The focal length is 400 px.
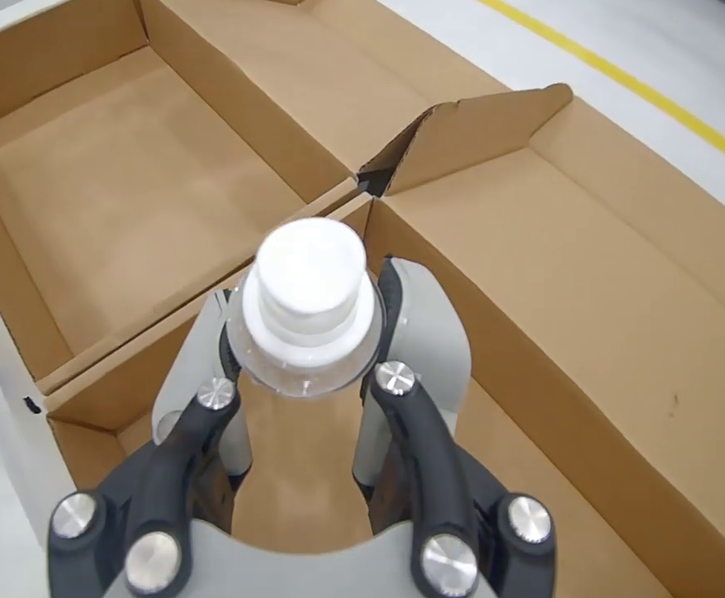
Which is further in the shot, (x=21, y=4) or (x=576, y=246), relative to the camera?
(x=21, y=4)

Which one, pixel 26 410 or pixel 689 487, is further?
pixel 689 487

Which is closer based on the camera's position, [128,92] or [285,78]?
[285,78]

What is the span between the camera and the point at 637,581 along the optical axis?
23.2 centimetres

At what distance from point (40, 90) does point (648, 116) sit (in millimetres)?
1787

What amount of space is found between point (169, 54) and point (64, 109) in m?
0.113

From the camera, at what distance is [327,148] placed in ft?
0.837

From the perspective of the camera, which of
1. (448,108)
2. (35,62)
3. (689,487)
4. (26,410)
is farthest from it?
(35,62)

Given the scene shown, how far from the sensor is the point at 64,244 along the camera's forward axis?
0.906 feet

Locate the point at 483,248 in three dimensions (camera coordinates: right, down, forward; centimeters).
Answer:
(7.1, -3.0, 24.7)

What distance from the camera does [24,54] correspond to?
306 millimetres

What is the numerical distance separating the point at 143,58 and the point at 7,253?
0.249 metres

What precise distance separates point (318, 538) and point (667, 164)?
394 mm

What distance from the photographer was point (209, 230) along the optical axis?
0.295m

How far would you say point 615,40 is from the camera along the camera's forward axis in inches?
66.05

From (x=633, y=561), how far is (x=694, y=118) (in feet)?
6.050

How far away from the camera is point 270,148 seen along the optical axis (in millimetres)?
308

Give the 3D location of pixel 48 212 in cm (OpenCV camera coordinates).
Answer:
(-25.4, -6.9, 28.6)

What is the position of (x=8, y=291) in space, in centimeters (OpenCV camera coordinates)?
(-21.4, -0.4, 21.1)

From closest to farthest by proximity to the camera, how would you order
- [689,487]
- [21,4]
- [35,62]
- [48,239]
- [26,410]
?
1. [26,410]
2. [689,487]
3. [48,239]
4. [35,62]
5. [21,4]

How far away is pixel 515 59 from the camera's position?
1.492 m

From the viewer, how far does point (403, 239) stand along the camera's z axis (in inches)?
9.72

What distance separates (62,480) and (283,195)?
0.237 m
